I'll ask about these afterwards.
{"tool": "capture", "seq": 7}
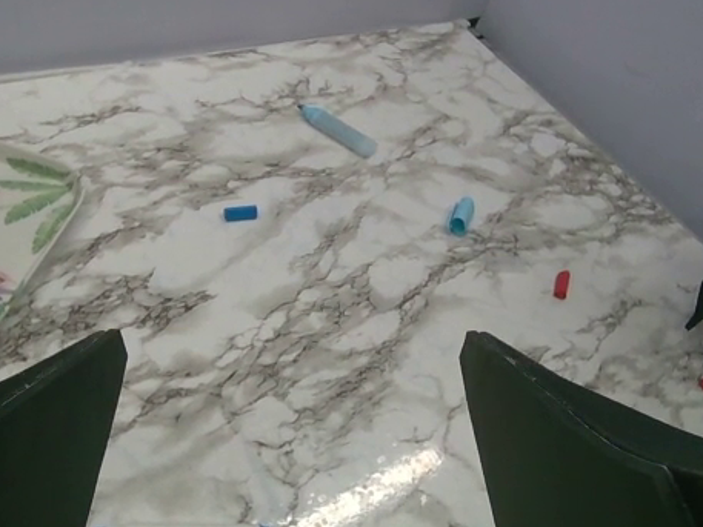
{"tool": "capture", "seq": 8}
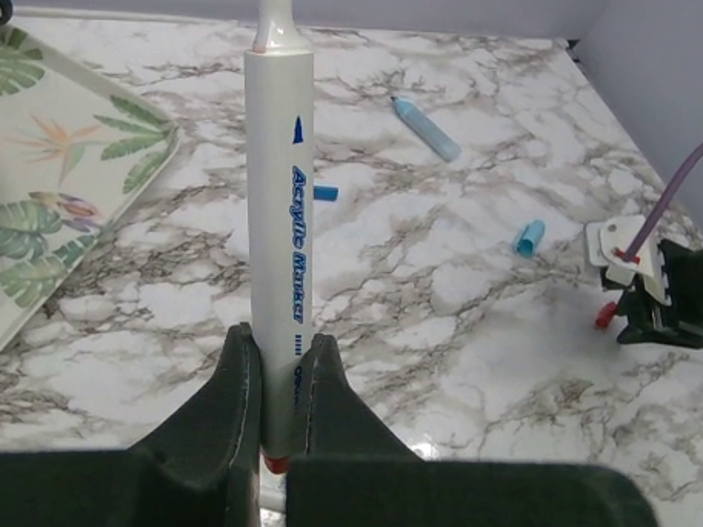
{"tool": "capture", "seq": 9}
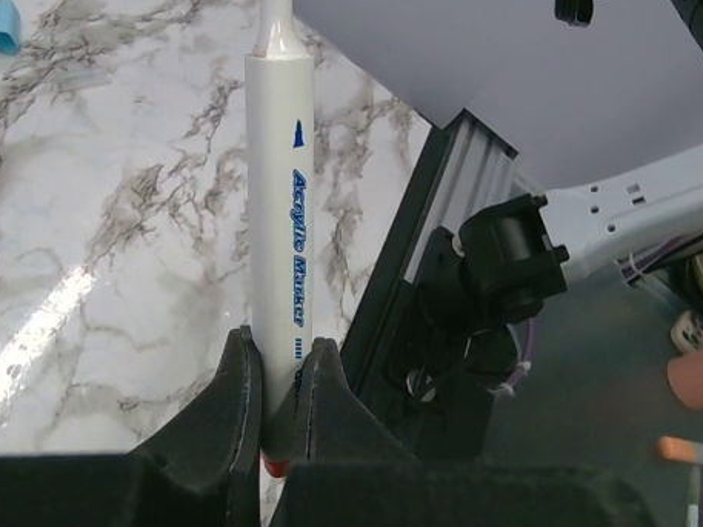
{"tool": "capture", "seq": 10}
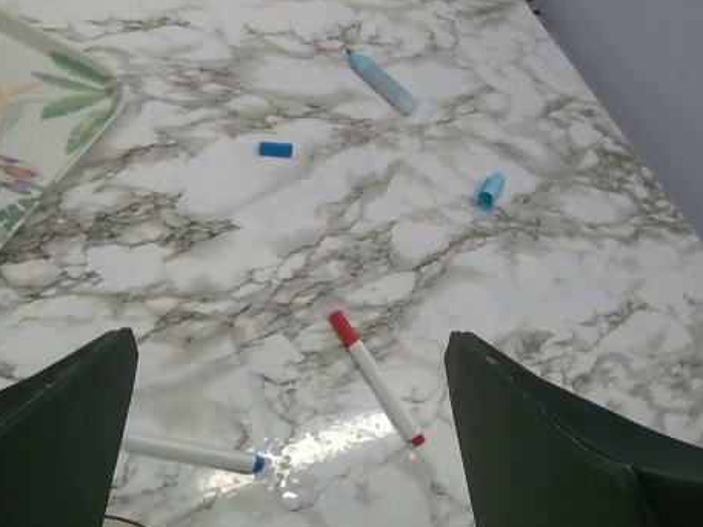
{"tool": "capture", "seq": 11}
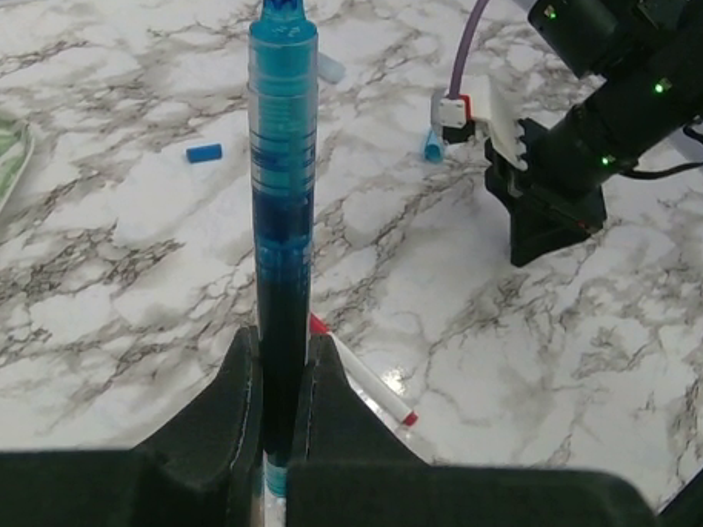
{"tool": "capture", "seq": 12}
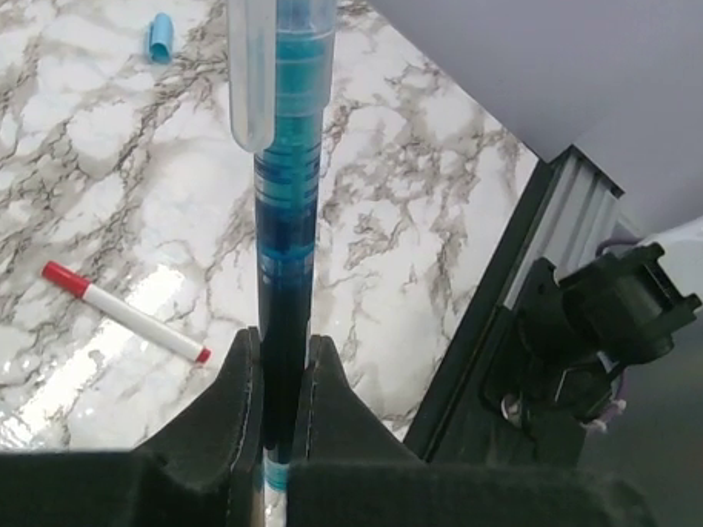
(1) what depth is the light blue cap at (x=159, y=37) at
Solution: Roughly 50.4 cm
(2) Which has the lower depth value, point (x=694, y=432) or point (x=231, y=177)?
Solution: Point (x=231, y=177)
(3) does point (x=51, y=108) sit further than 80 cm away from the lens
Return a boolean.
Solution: False
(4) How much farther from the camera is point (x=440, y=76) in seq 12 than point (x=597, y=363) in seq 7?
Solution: 15.7 cm
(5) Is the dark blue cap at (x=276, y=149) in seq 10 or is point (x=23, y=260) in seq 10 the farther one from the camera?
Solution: The dark blue cap at (x=276, y=149) in seq 10
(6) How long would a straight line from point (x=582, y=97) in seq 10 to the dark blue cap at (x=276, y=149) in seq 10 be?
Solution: Roughly 46.7 cm
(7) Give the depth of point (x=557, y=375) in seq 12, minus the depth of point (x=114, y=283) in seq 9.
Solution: 14.7 cm
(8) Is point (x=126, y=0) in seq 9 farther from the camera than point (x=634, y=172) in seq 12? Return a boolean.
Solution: False
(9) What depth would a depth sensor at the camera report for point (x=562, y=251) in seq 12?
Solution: Roughly 68.6 cm
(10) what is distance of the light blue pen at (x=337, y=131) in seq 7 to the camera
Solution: Roughly 67.5 cm
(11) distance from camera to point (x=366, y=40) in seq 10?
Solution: Roughly 71.2 cm
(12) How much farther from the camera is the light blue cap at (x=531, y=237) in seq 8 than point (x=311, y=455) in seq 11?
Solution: 55.2 cm
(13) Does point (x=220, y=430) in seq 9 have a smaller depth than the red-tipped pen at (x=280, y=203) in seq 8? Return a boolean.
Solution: True
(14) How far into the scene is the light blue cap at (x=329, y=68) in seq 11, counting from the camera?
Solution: Roughly 63.6 cm
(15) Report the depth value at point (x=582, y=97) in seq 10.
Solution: Roughly 81.6 cm
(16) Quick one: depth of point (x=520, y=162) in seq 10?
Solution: Roughly 69.6 cm
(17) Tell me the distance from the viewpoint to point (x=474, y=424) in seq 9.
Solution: Roughly 54.2 cm
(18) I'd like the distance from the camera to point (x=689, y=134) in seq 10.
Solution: Roughly 79.2 cm
